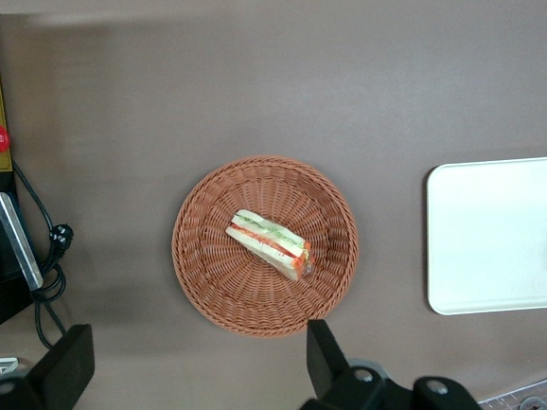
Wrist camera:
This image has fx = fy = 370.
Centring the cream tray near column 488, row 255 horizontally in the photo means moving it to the left.
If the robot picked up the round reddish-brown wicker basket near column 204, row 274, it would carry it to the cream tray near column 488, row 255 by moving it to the right in the frame.
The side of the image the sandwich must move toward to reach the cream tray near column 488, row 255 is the right.
